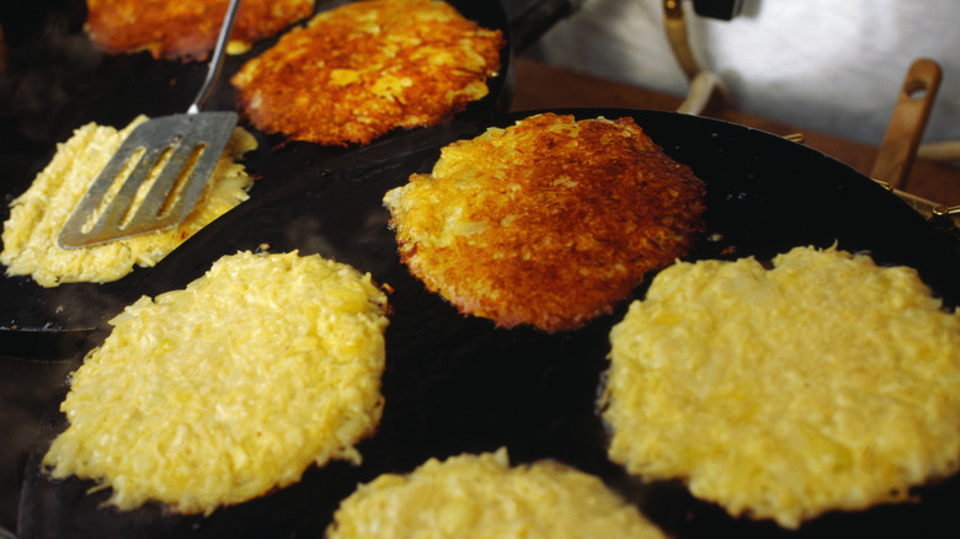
Query: The raw shredded potato patty seen at column 228, row 385 and the spatula slotted head: which is the larger item?
Result: The raw shredded potato patty, in real size.
Query: Where along the depth axis is the spatula slotted head, counting from the camera?
Result: Maybe 46.0 centimetres.
Query: Please estimate how far the raw shredded potato patty seen at column 228, row 385 lies from the spatula slotted head seen at column 150, row 179.
Result: ~17.1 centimetres
